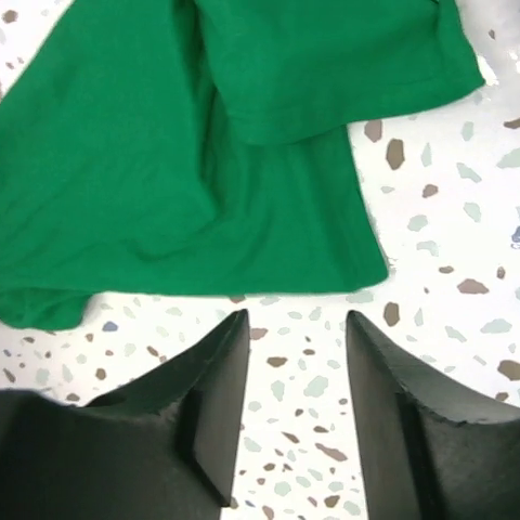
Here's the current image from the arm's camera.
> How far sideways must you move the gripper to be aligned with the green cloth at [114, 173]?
141 millimetres to the left, roughly.
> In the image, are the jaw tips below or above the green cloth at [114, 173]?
In the image, the jaw tips are below the green cloth at [114, 173].
